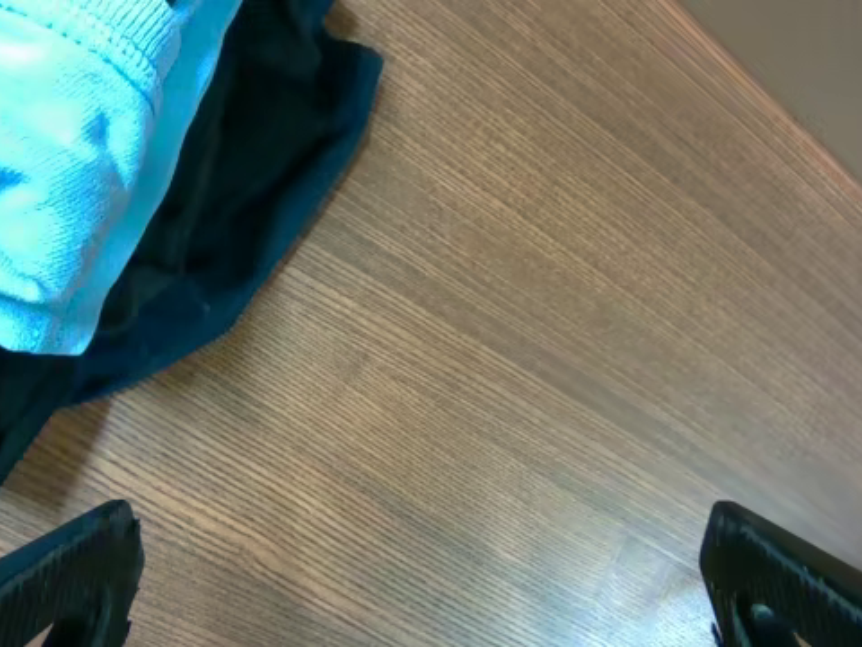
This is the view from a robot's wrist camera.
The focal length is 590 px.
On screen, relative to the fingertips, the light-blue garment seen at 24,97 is higher.
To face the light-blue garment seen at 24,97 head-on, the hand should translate 74 mm to the left and 63 mm up.
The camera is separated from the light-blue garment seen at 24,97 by 107 mm.
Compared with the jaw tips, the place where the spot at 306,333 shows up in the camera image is higher.
